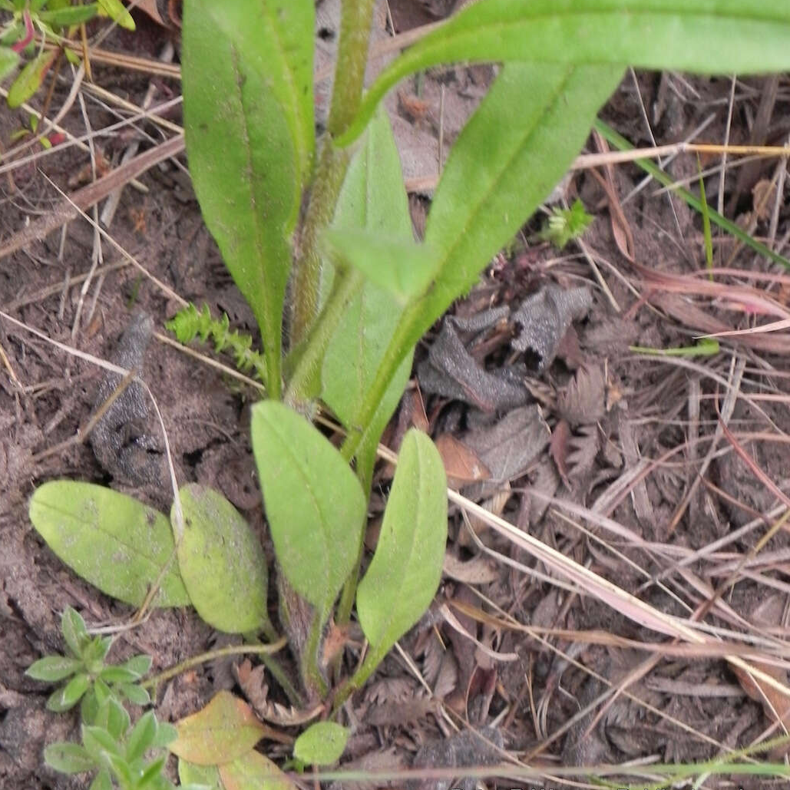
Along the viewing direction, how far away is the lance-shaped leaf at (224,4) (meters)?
Looks like 0.196 meters.
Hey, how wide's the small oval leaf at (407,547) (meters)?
About 0.013 meters across.
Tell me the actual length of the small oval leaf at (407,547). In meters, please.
That's around 0.045 meters.
